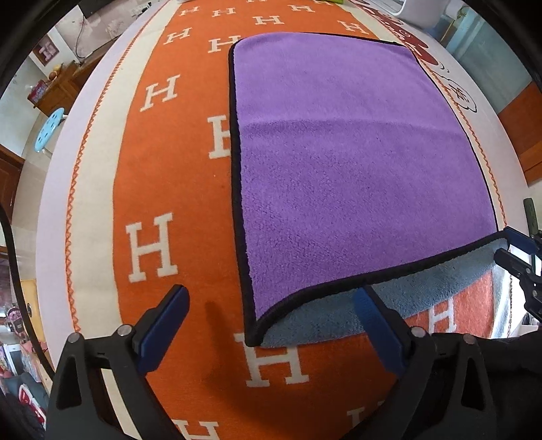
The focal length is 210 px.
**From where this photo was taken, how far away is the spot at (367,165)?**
Around 5.7 inches.

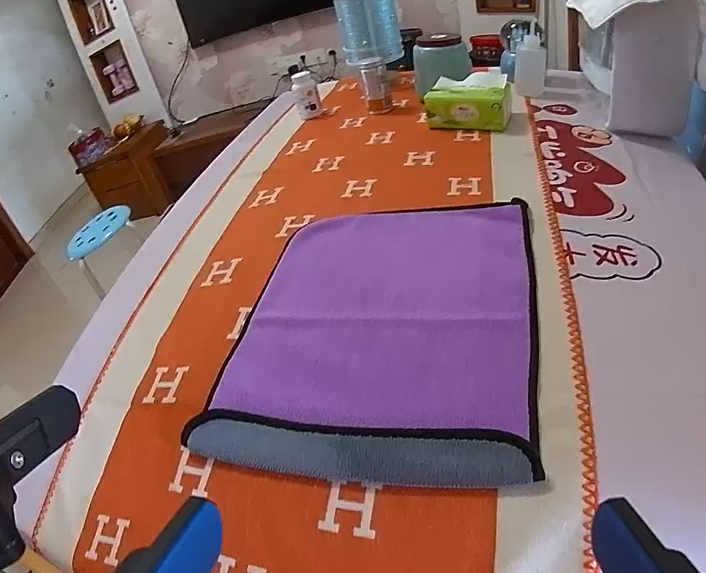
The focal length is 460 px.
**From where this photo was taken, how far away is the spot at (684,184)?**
Around 20.5 inches.

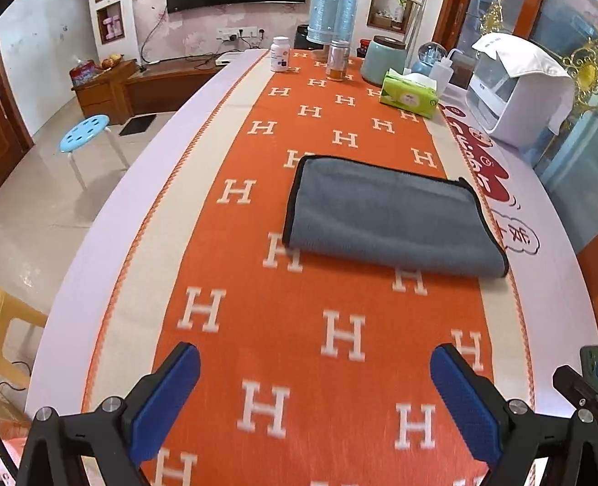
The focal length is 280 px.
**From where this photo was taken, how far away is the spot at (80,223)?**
Around 50.4 inches.

